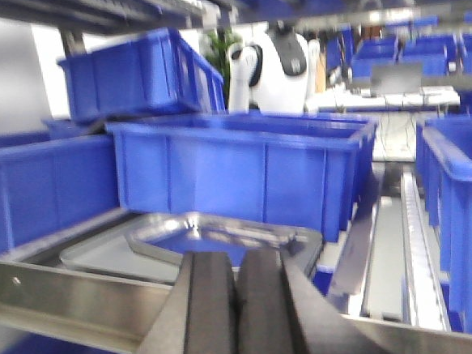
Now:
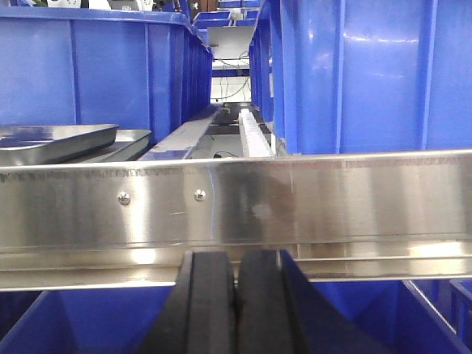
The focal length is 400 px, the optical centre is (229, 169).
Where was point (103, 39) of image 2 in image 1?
[289, 159]
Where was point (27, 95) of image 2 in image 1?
[228, 195]
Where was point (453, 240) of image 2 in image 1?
out of view
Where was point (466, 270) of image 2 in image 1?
out of view
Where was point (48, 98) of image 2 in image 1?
[243, 199]
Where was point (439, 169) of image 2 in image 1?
out of view
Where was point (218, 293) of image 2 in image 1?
on the gripper
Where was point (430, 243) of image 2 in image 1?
out of view
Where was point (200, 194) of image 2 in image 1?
out of view
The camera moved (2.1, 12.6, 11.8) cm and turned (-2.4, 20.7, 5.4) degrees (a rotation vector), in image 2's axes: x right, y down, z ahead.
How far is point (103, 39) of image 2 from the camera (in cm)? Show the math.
Match in image 1: (289, 159)
Lens distortion: small
With the camera's turn undone = (289, 159) rotated by (2.4, -20.7, -5.4) degrees = (141, 143)
Shift in y = 143 - 39 = 104 px
Pixels from centre = 143 - 169 = -26 px
Depth = (focal length · move down - pixels from centre · move ahead) / shift = (400 · 12.6 - (-26) · 11.8) / 104 = (5040 - (-306.8)) / 104 = 5346.8 / 104 = 51.4 cm
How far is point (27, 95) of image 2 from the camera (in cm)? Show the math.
Match in image 1: (228, 195)
Lens distortion: small
With the camera's turn undone = (228, 195) rotated by (2.4, -20.7, -5.4) degrees = (79, 186)
Shift in y = 186 - 95 = 91 px
Pixels from centre = 186 - 169 = 17 px
Depth = (focal length · move down - pixels from centre · move ahead) / shift = (400 · 12.6 - 17 · 11.8) / 91 = (5040 - 200.6) / 91 = 4839.4 / 91 = 53.2 cm
